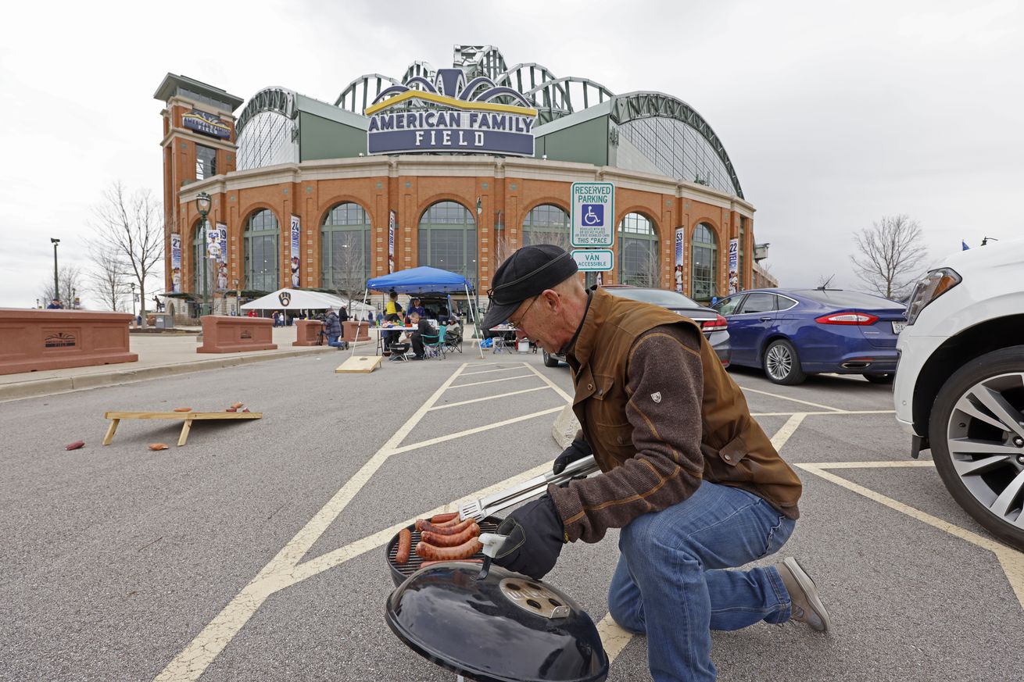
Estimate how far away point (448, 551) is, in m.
1.494
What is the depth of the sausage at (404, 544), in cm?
175.5
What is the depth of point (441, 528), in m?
1.579
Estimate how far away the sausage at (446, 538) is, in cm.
154.2
